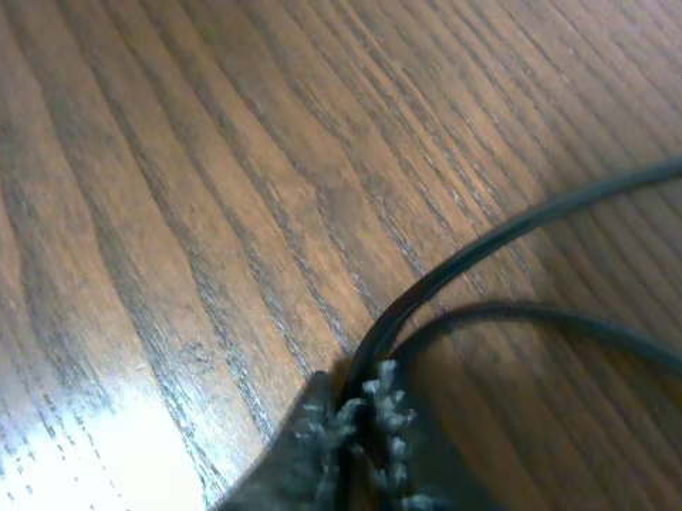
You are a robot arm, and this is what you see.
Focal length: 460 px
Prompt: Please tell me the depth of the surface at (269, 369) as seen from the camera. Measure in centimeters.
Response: 10.2 cm

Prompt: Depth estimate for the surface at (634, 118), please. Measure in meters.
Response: 0.116 m

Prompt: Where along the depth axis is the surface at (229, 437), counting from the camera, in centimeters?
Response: 9.9 cm

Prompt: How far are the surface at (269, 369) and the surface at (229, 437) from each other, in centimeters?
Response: 1.6 cm

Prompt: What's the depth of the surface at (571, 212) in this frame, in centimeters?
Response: 11.0 cm

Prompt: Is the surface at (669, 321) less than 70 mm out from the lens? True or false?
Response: false

